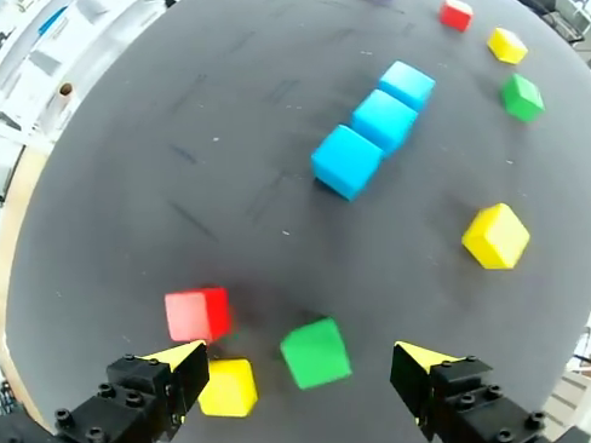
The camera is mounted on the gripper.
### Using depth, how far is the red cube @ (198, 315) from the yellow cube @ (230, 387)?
0.048 m

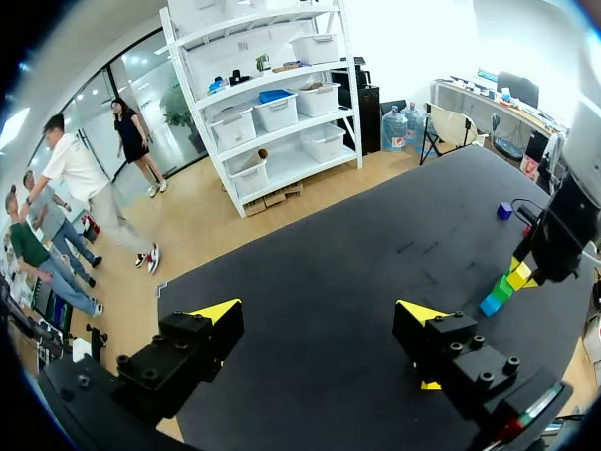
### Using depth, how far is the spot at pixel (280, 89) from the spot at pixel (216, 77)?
0.547 m

